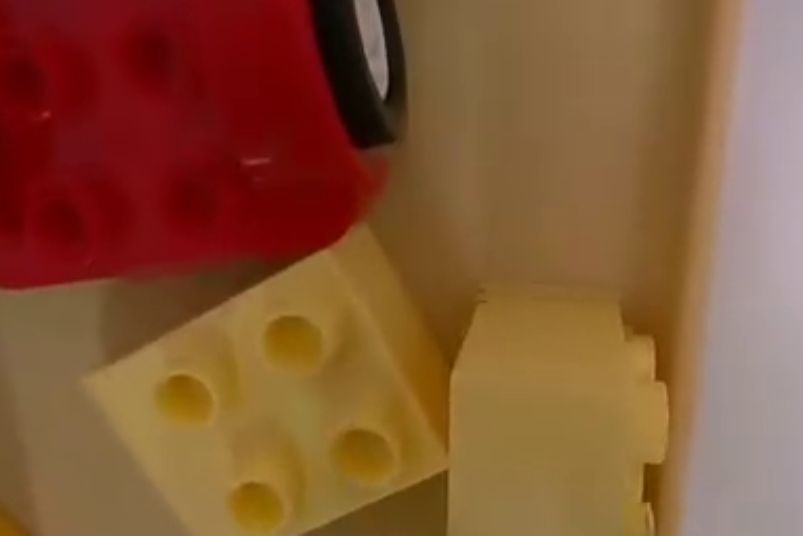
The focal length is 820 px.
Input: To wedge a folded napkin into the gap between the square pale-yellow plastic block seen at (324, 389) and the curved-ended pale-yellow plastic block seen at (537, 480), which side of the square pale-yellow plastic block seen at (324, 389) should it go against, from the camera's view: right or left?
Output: right
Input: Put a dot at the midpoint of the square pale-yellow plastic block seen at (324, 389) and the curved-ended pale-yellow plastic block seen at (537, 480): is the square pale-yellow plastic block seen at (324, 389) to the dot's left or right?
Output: left
